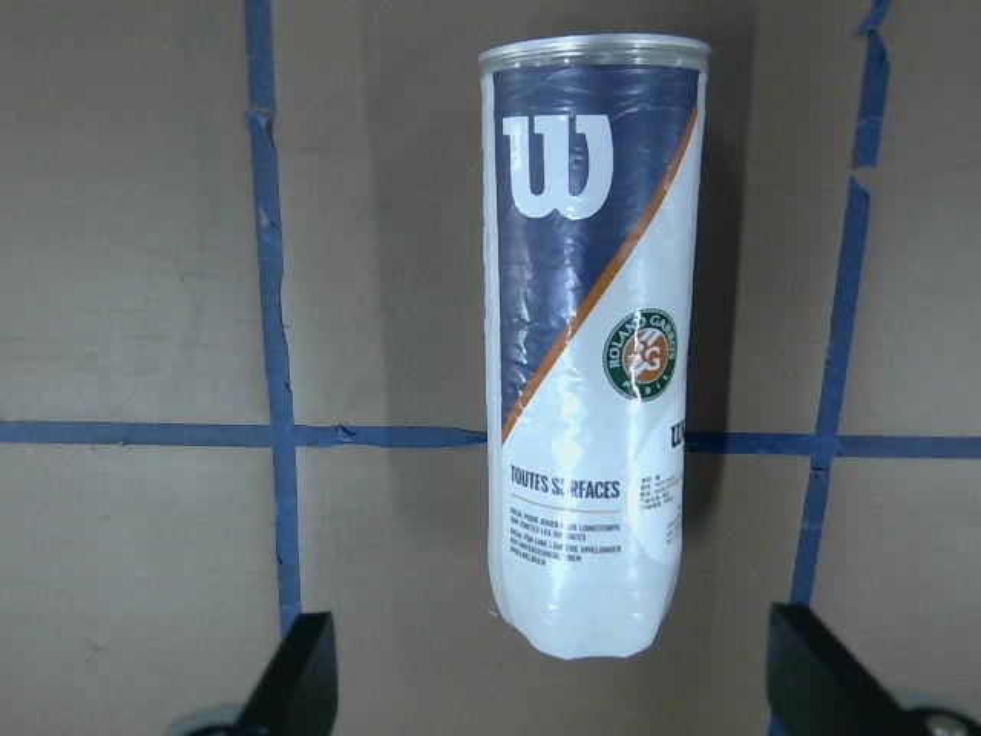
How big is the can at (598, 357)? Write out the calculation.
True span ≈ 20.9 cm
Opposite edges: (592, 36), (604, 655)
Span in the image = √((604 - 592)² + (655 - 36)²) = 619 px
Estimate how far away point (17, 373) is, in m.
0.300
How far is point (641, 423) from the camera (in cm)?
23.4
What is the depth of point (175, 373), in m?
0.301
